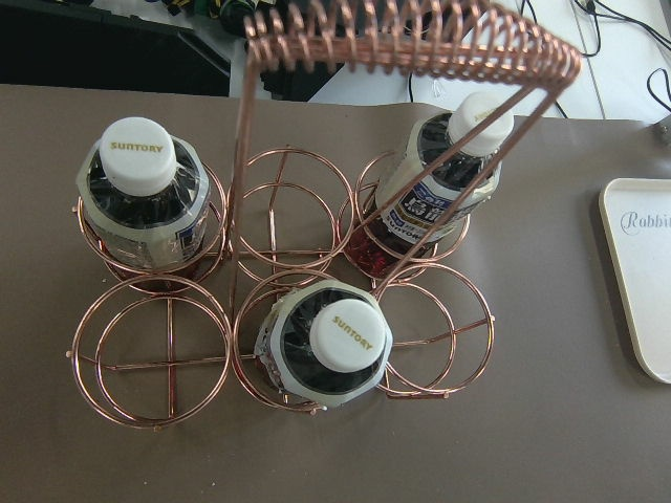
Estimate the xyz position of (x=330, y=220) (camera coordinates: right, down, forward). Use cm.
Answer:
(-0.5, -3.2, 45.5)

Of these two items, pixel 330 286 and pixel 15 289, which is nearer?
pixel 330 286

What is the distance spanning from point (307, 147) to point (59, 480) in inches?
13.38

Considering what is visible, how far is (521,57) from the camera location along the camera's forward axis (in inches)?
5.27

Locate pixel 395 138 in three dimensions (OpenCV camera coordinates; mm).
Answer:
(61, -118, 498)

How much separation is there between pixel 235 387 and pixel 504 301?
0.266 m

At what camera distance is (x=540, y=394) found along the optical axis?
45.6 centimetres

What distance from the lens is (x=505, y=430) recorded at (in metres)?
0.438

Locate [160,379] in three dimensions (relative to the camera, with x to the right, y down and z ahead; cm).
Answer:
(-13.7, 9.9, 38.3)

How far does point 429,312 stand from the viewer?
453mm

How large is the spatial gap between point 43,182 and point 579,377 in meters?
0.515

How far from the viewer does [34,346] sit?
36.9 cm

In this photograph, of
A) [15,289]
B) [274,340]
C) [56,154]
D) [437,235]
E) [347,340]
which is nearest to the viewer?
[347,340]

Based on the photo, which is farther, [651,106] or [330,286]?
[651,106]

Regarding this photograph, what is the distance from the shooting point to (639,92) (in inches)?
29.84

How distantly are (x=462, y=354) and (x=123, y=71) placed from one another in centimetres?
41.4

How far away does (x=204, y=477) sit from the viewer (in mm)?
371

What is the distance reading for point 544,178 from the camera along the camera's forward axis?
1.740ft

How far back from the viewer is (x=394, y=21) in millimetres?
128

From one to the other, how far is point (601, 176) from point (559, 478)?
32.6 cm

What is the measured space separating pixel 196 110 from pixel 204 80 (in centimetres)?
3.9

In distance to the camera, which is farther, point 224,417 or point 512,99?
point 224,417

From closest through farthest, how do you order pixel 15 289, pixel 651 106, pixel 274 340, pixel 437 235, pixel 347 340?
pixel 347 340 < pixel 274 340 < pixel 437 235 < pixel 15 289 < pixel 651 106
